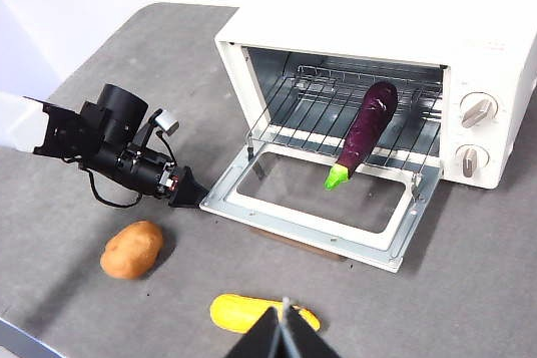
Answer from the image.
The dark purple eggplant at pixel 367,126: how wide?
3.9 centimetres
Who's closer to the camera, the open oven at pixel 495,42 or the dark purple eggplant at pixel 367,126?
The open oven
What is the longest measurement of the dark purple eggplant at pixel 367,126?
14.2 centimetres
